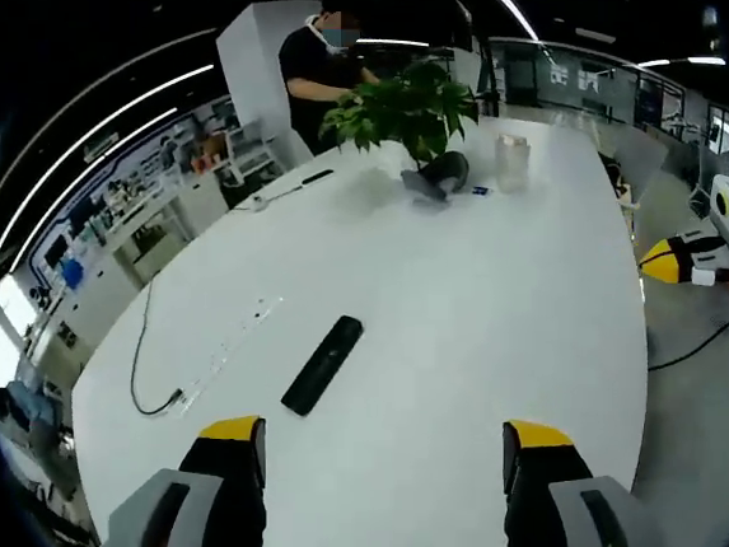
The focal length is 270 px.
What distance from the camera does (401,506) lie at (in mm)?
186

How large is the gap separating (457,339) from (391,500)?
8.23 inches

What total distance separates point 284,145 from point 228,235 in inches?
96.28

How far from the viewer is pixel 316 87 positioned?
3.083 ft

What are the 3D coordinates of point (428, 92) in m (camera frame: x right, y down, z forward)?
(0.130, -0.404, 0.486)

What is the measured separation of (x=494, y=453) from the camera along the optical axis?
202mm

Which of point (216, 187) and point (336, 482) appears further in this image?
point (216, 187)

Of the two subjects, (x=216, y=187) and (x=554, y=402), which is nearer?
(x=554, y=402)

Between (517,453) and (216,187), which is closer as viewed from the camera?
(517,453)

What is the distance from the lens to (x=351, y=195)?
2.305 ft

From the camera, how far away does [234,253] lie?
0.634 m

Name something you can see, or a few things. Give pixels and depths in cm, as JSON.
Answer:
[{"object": "potted plant", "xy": [405, 113], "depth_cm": 50.8}, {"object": "white table", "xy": [501, 304], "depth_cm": 33.6}, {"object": "black remote control", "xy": [322, 365], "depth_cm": 32.5}]

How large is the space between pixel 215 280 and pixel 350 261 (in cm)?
33.9

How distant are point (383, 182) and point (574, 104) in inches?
250.65

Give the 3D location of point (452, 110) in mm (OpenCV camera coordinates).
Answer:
(190, -378, 510)

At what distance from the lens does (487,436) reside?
21.7cm

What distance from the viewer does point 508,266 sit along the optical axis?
384 millimetres

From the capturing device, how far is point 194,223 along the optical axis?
2160mm
